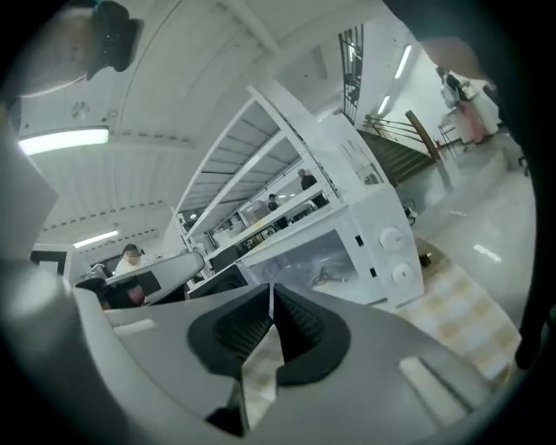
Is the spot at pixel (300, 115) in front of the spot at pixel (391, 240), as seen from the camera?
No.
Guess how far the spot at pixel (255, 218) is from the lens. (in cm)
140.0 centimetres.
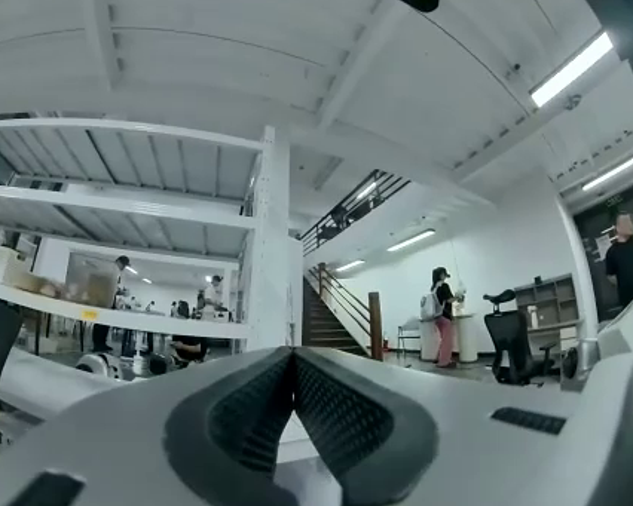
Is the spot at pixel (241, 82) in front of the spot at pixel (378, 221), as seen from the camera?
Yes.
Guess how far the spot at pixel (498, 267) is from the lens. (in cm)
305.4 centimetres.
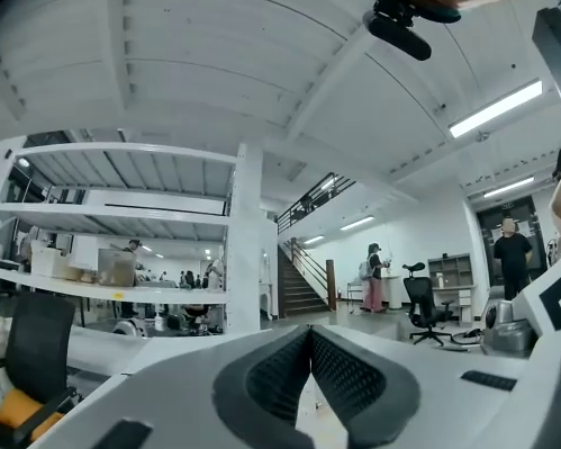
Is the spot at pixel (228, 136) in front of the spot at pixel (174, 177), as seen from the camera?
No.
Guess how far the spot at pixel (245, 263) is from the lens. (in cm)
132.4 centimetres.
